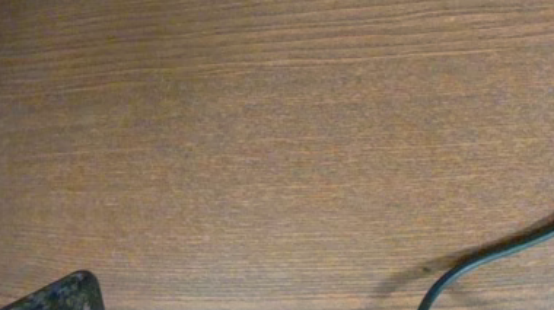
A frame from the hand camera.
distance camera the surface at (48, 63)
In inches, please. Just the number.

14.5

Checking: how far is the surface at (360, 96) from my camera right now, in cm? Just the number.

28.3

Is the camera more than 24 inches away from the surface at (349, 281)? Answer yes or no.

no

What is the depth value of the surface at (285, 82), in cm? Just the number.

30.2

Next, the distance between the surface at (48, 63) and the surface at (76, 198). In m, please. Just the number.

0.104

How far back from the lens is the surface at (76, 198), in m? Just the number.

0.350

